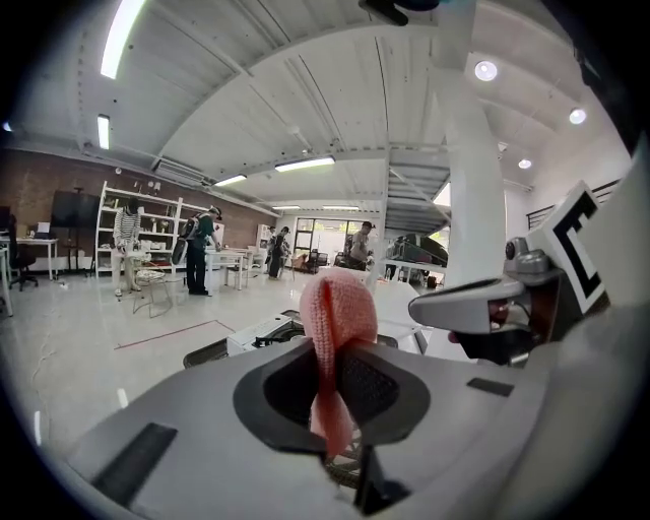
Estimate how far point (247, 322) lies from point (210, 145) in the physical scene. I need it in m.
The distance is about 3.358 meters.
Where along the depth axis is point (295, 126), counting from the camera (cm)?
Roughly 163.5 centimeters.
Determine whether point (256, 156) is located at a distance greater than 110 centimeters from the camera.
Yes
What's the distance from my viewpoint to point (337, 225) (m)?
That's 4.701 meters.
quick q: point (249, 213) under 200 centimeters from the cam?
No
